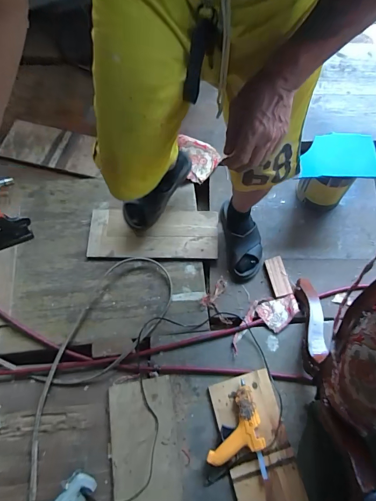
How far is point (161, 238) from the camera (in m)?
1.042
